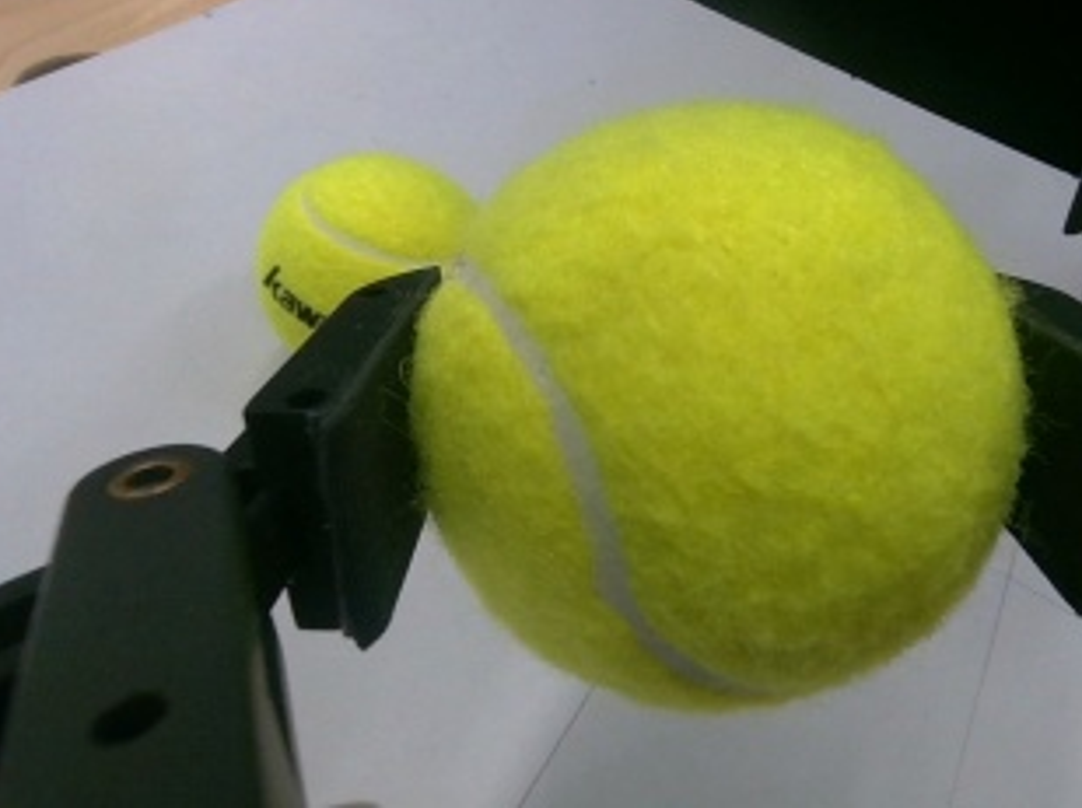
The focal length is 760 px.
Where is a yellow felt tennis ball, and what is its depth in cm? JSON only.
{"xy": [719, 397], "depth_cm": 7.2}
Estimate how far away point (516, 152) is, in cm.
31.9
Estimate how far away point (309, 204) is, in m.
0.190
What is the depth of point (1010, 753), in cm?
20.1
